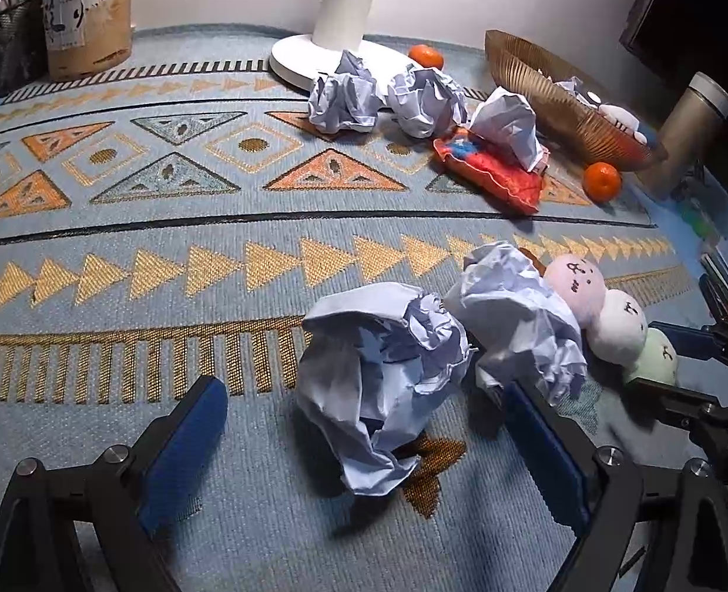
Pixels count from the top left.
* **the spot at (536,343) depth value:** 11.9 centimetres
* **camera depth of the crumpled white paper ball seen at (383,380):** 9.7 centimetres
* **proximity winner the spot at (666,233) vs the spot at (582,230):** The spot at (582,230)
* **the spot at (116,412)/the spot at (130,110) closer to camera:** The spot at (116,412)
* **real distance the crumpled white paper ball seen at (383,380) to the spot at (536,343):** 6.1 centimetres
